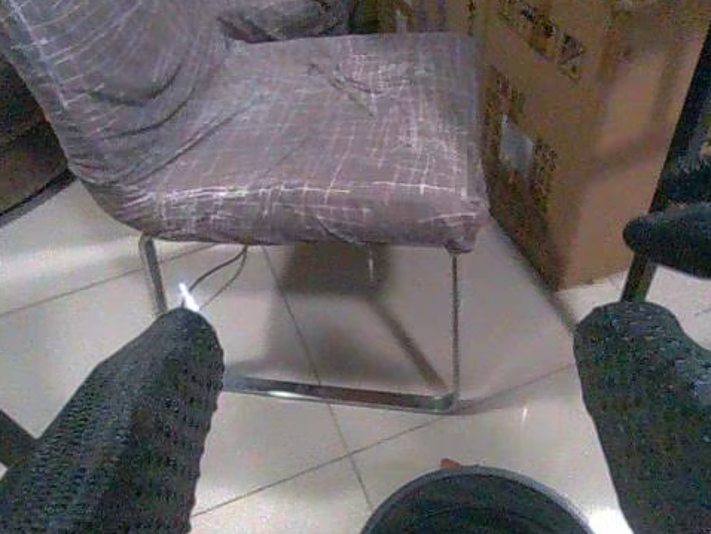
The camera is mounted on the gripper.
40 cm — is the spot at (536, 333) closer than that to the camera?
[a] No
[b] Yes
=> a
In the actual world, the spot at (679, 423) is how far from the spot at (252, 158)?
[a] 123.5 cm
[b] 68.3 cm
[c] 223.3 cm
=> b
Checking: how far is the spot at (113, 458) from the spot at (664, 496)?
[a] 4.2 cm
[b] 6.6 cm
[c] 2.7 cm
=> b
Which has the larger distance to the camera, the spot at (446, 214) or the spot at (679, 423)?
[a] the spot at (679, 423)
[b] the spot at (446, 214)
=> b
Find which of the spot at (113, 458) and the spot at (252, 158) lies farther from the camera.
[a] the spot at (113, 458)
[b] the spot at (252, 158)
=> b
Can you tell how far the spot at (664, 496) is from the camera?
[a] 15.4 cm
[b] 31.5 cm
[c] 7.5 cm
=> c
Estimate depth: the spot at (89, 397).
[a] 7.4 cm
[b] 12.0 cm
=> a
